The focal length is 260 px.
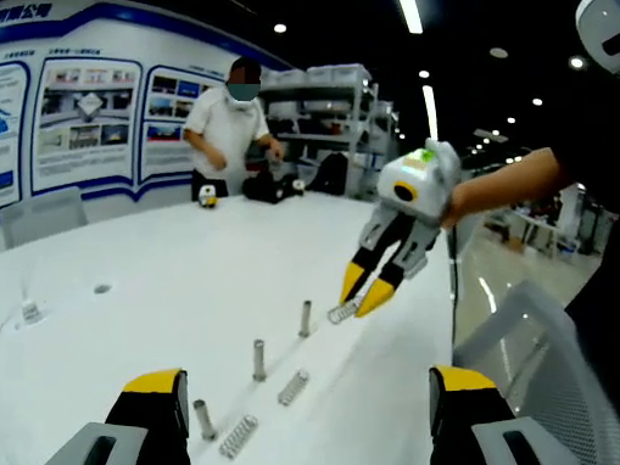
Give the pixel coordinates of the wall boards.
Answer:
(91, 104)

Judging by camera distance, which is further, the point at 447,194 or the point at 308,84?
the point at 308,84

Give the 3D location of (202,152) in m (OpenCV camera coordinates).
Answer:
(-0.612, -0.468, 1.349)

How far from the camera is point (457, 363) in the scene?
32.3 centimetres

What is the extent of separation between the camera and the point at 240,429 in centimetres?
19.0

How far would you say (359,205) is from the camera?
1606 millimetres

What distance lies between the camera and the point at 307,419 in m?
0.22

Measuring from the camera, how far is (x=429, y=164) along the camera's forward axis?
0.747 feet

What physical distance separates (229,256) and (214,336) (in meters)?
0.31

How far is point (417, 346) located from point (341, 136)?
212.6 centimetres

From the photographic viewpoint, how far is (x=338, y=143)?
2394mm

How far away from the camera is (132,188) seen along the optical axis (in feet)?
6.13

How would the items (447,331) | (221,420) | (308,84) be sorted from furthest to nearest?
(308,84) → (447,331) → (221,420)

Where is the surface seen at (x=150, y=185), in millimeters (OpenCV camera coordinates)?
(-1472, -460, 2043)

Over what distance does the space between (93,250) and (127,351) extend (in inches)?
18.60

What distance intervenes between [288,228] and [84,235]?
2.444ft

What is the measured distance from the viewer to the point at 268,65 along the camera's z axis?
2.99 m

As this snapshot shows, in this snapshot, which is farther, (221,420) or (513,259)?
(513,259)
